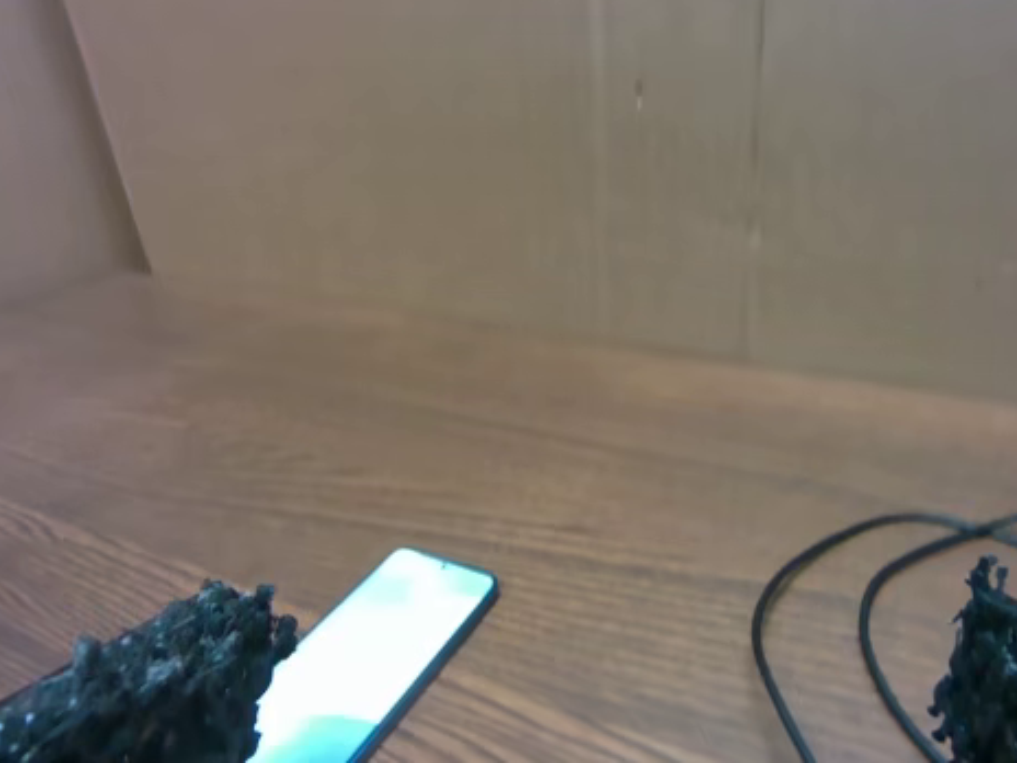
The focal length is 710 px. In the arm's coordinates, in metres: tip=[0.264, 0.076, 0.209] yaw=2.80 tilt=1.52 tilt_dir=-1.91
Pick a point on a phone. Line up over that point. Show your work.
Phone: at (373, 630)
Spot straight below the gripper: below the image
Error right in the image ≈ -0.138 m
Error up in the image ≈ 0.198 m
Image right, in the arm's axes = (cos(yaw), sin(yaw)) = (cos(2.80), sin(2.80)) = (-0.942, 0.335)
Image up, in the arm's axes = (-sin(yaw), cos(yaw)) = (-0.335, -0.942)
Move = error right × image right + error up × image up = -0.138 × (-0.942, 0.335) + 0.198 × (-0.335, -0.942) = (0.064, -0.233) m
Goal = tip + move = (0.264, 0.076) + (0.064, -0.233) = (0.328, -0.157) m
Distance to move = √(0.064² + (-0.233)²) = 0.242 m
Already lined up (within 0.02 m)? 0.242 ≥ 0.02, so no
